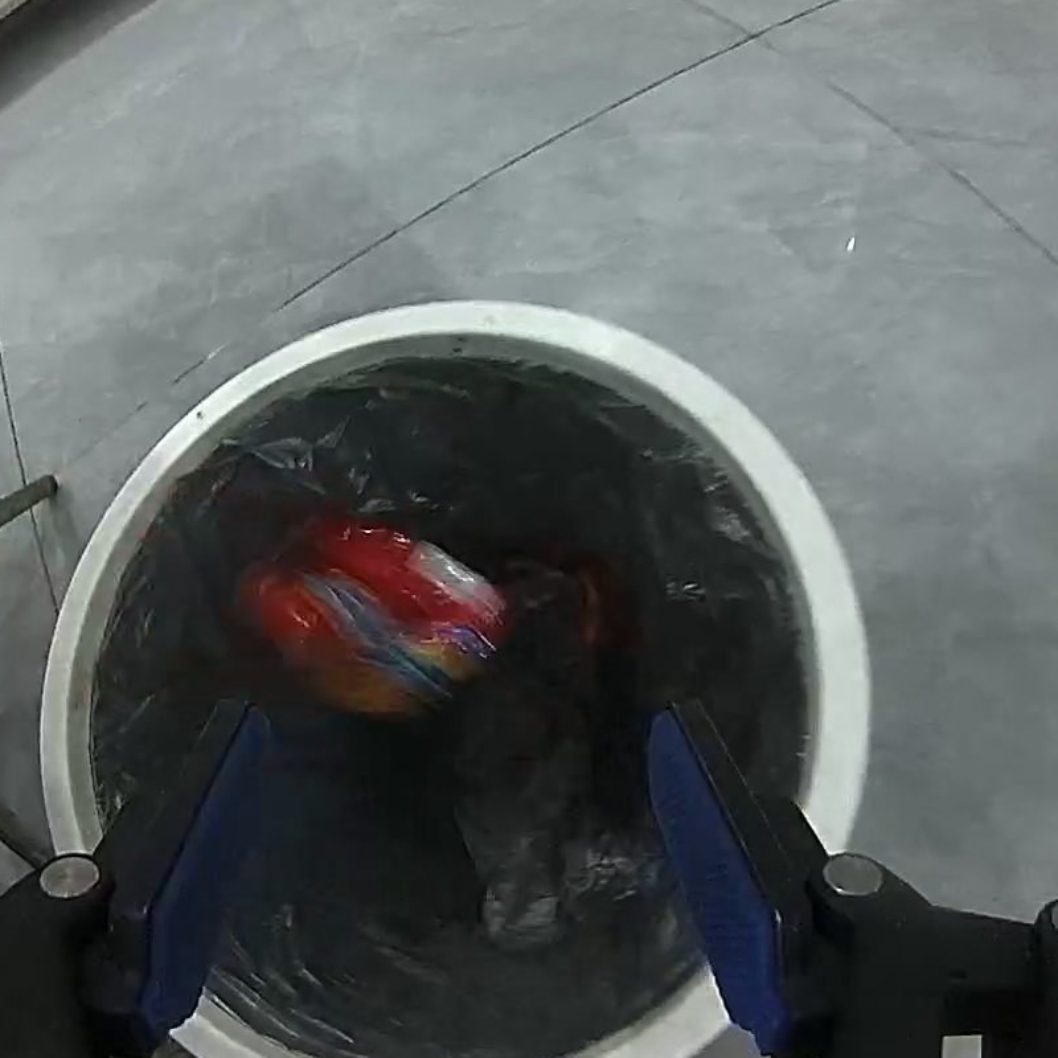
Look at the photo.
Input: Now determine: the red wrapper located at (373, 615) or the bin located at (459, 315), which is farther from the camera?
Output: the red wrapper
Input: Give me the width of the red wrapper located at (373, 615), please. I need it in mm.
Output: ~74 millimetres
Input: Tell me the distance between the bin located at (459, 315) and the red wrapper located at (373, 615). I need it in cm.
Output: ~11.7 centimetres
